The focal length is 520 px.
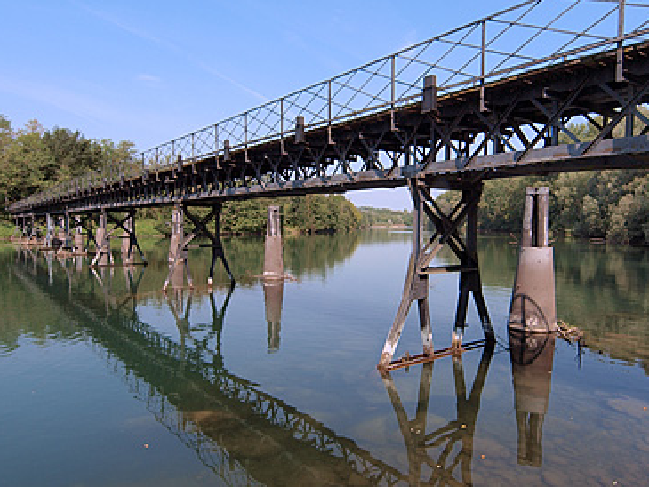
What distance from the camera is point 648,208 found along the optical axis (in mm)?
54008

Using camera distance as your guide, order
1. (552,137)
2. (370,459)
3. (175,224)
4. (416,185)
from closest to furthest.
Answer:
1. (370,459)
2. (552,137)
3. (416,185)
4. (175,224)

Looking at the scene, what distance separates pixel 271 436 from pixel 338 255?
4753 cm

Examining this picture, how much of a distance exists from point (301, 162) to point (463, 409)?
13025mm

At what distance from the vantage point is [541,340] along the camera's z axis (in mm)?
15837

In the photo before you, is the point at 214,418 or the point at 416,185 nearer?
the point at 214,418

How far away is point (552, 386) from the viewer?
1225 centimetres

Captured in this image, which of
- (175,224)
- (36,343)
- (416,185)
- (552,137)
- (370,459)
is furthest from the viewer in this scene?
(175,224)

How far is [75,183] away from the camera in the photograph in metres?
49.5

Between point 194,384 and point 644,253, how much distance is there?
4952 centimetres

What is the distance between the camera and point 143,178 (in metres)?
34.1

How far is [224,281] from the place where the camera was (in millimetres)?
33209

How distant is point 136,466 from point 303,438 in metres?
2.84

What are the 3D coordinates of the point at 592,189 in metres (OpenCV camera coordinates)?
(38.15, -7.72, 70.86)

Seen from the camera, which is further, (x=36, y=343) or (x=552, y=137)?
(x=36, y=343)

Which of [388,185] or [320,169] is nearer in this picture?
[388,185]

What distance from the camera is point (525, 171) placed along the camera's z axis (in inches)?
451

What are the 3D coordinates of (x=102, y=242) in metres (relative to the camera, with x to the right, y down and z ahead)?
(-17.15, -0.11, 42.86)

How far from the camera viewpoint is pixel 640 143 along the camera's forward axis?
8.84 m

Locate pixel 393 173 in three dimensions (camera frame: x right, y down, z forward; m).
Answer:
(2.00, -1.99, 14.65)

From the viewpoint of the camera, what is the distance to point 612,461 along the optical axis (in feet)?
27.3

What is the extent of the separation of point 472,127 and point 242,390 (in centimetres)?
867

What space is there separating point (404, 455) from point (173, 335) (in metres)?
12.3
